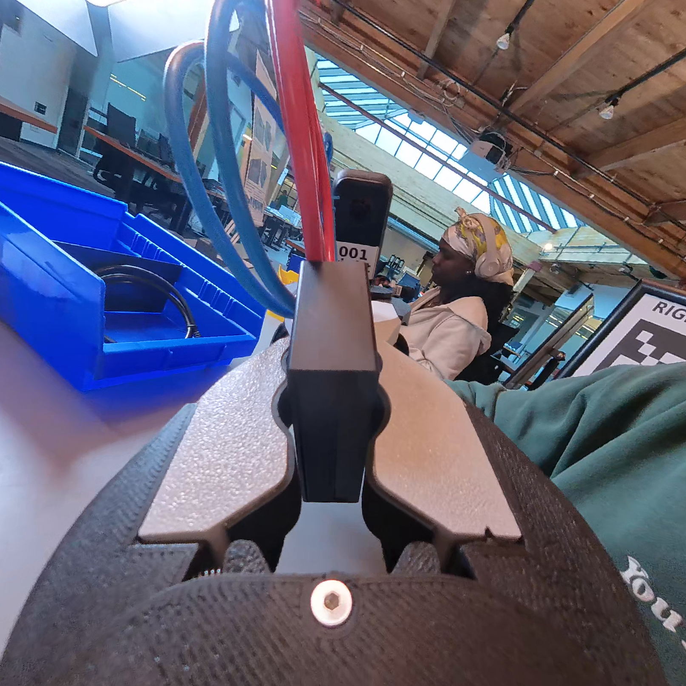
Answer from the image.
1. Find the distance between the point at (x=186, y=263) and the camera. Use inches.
About 18.6 in
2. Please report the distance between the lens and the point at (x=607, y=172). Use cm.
About 458.5 cm
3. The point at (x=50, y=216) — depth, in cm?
About 42.9 cm
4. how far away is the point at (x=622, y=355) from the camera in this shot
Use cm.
About 70.2 cm
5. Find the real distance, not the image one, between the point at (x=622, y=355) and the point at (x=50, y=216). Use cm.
About 97.7 cm
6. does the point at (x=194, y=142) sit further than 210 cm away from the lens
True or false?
True
